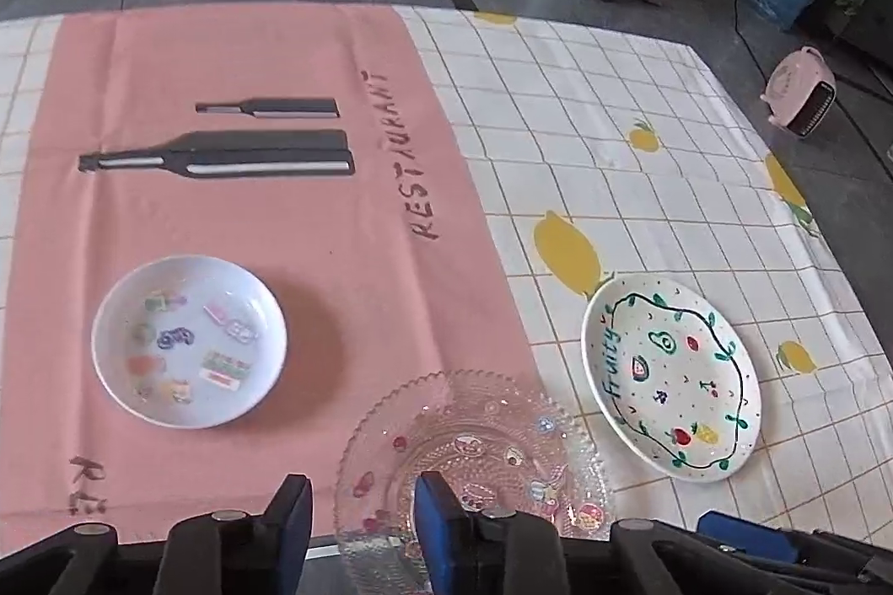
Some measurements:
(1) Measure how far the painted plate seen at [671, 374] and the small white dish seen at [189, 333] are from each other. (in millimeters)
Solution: About 289 millimeters, straight-line.
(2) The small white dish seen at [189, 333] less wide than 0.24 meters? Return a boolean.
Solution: true
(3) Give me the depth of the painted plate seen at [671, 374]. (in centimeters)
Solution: Somewhere near 36.4 centimeters.
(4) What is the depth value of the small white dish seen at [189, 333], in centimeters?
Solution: 31.2 centimeters, roughly.
